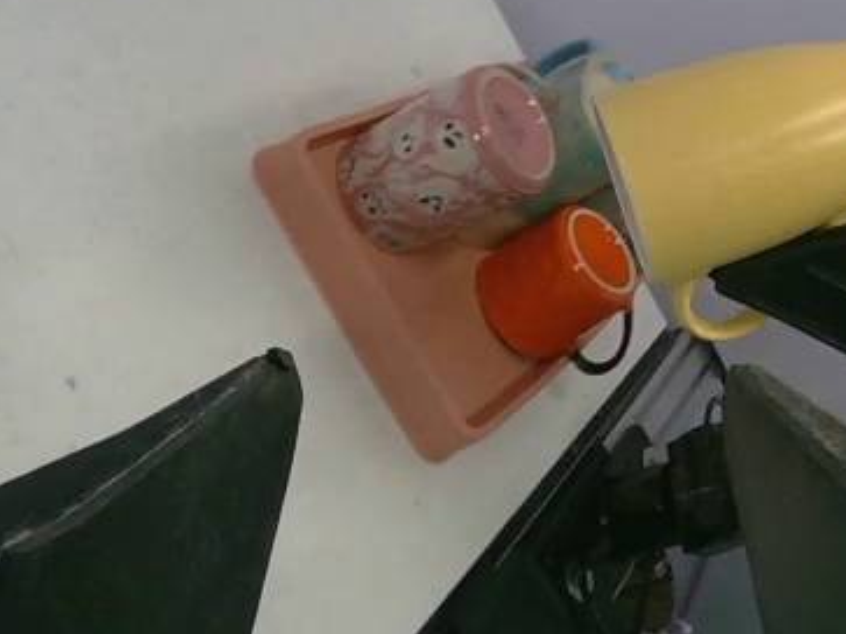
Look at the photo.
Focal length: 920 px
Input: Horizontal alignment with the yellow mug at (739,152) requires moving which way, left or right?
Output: Right
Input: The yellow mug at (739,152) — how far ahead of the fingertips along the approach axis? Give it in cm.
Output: 15 centimetres
